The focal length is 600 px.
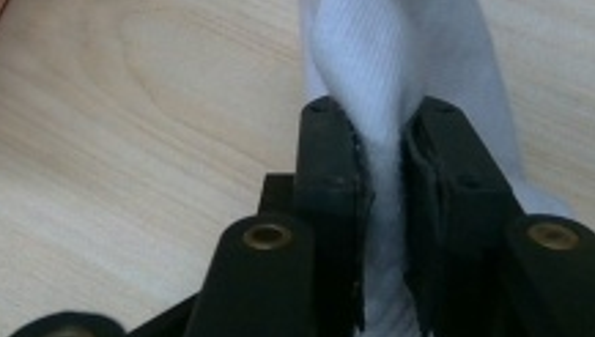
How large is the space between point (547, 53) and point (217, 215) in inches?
4.17

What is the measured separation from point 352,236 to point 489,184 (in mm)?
19

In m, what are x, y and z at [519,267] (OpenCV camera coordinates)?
(0.025, 0.011, 0.067)

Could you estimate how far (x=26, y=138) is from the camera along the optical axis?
7.31 inches

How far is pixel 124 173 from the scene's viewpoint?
0.181m

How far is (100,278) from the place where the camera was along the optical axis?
0.180 m

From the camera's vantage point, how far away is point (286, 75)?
0.176 metres

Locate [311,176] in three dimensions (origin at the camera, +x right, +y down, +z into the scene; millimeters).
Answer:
(2, 1, 82)

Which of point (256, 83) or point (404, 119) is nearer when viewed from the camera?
point (404, 119)

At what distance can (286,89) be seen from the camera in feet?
0.576

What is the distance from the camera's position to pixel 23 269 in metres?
0.184

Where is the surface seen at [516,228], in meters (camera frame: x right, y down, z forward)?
(0.027, 0.007, 0.073)

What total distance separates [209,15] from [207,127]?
0.113 feet

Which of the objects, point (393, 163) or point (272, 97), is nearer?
point (393, 163)

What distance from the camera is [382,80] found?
0.325 feet

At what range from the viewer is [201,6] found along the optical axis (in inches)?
7.10

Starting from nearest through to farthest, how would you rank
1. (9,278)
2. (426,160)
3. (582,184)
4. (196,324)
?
(196,324), (426,160), (582,184), (9,278)

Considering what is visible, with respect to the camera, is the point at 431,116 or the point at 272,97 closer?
the point at 431,116

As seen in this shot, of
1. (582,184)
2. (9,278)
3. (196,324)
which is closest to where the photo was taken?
(196,324)

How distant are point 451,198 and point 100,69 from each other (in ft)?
0.453

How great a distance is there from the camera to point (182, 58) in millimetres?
180

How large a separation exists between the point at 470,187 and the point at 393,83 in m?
0.029

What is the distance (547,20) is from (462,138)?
0.098m
